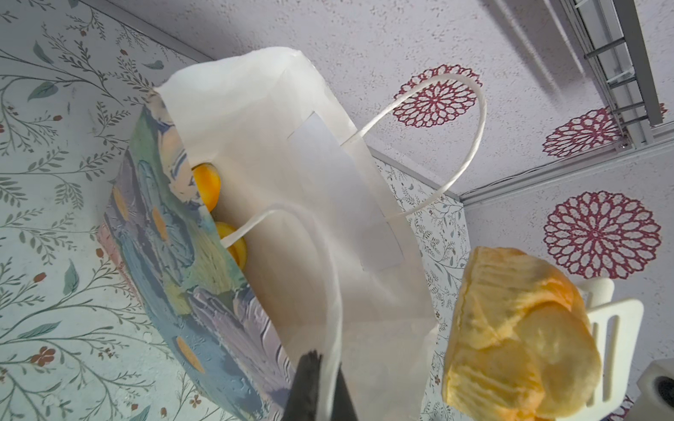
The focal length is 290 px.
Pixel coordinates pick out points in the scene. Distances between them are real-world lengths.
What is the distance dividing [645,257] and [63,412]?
3.464ft

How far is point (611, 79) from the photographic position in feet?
1.70

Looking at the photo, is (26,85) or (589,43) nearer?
(26,85)

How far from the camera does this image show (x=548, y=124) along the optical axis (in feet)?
2.25

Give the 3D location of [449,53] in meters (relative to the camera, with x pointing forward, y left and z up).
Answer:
(0.503, -0.192, 0.254)

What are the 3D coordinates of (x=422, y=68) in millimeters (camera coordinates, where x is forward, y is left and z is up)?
(528, -151, 242)

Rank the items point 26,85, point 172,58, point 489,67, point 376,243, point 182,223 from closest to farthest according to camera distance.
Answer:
point 182,223 < point 376,243 < point 26,85 < point 172,58 < point 489,67

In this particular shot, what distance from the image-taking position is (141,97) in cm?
36.9

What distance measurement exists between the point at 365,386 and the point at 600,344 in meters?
0.13

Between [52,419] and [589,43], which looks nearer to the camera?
[52,419]

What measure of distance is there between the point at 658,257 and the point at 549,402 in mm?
852

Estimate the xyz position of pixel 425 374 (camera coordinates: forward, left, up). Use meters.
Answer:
(0.189, -0.056, -0.098)

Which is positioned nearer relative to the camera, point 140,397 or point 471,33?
point 140,397

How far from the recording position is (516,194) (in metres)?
0.91

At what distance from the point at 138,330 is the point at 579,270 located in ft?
3.14

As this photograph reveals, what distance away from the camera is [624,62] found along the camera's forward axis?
0.49 metres

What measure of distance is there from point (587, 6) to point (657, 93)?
0.462ft

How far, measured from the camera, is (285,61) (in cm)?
19.2

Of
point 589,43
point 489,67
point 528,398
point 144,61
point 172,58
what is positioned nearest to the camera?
point 528,398

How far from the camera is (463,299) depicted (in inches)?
5.33

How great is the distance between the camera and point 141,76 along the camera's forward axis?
37.5 cm

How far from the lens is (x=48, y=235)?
0.896 ft

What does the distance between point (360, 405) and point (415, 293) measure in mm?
80
